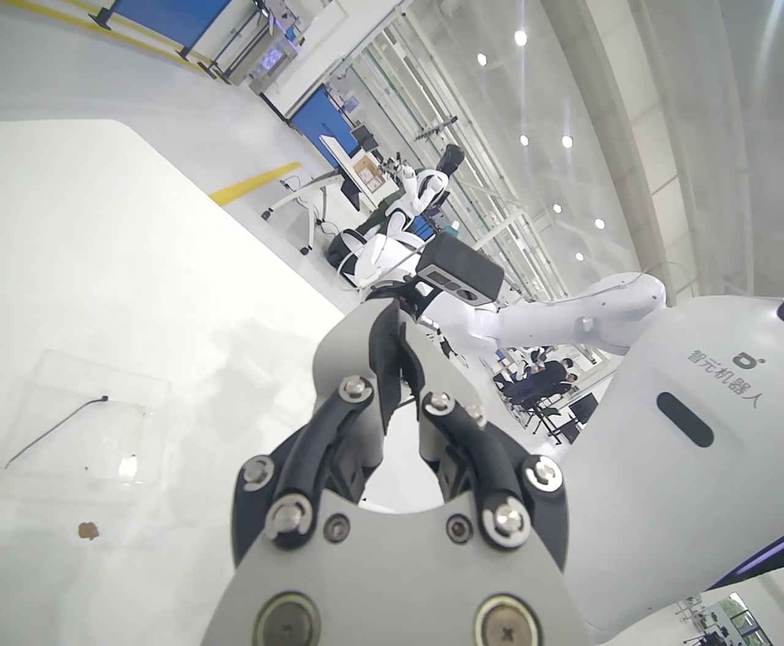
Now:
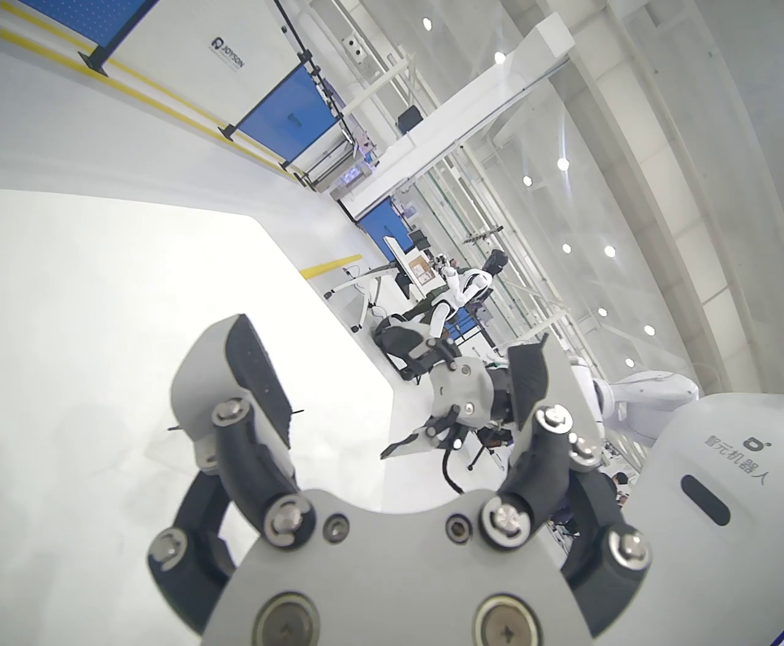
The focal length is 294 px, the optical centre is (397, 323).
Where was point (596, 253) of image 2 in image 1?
[553, 144]
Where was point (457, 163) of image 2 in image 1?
[401, 38]
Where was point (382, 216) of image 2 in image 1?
[318, 111]
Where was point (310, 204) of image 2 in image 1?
[225, 101]
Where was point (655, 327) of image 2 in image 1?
[605, 220]
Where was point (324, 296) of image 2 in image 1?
[262, 217]
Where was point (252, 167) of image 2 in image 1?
[139, 59]
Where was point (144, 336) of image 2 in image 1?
out of view
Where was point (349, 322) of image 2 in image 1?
[296, 244]
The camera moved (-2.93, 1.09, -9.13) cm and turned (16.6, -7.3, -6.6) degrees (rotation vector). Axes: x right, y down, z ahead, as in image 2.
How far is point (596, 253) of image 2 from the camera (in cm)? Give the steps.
Match in image 1: (553, 144)
Lens distortion: small
With the camera's turn undone = (553, 144) rotated by (-16.6, 7.3, 6.6) degrees = (597, 256)
Shift in y = 256 - 253 = 3 px, too small to triangulate
Depth by eye: about 498.3 cm
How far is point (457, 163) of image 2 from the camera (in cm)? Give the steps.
Match in image 1: (401, 38)
Lens distortion: too large to triangulate
Depth by eye: about 558.5 cm
